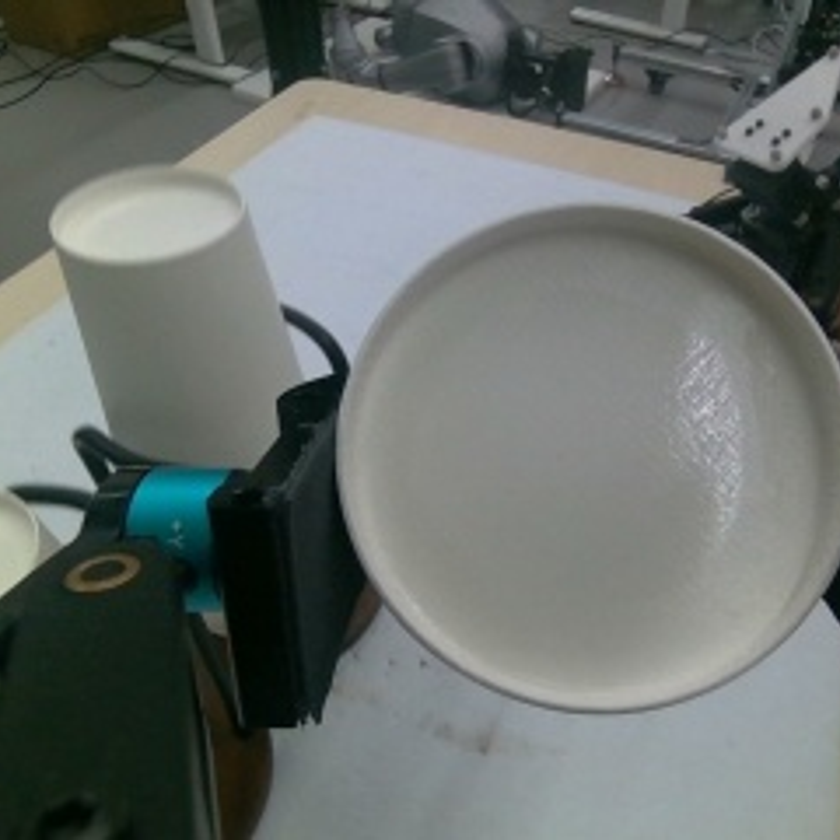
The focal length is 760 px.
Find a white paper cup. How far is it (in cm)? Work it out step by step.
Position in the image: (187, 344)
Edge pixels: (85, 349), (275, 290)
Size in the image = √((275 − 85)² + (349 − 290)²) = 199 px
Real size ≈ 5.9 cm
Distance = focal length × real size ÷ size in the image = 760 × 5.9 ÷ 199 = 22.5 cm
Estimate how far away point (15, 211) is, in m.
1.653
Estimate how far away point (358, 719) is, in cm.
31.6
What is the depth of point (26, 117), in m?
1.950
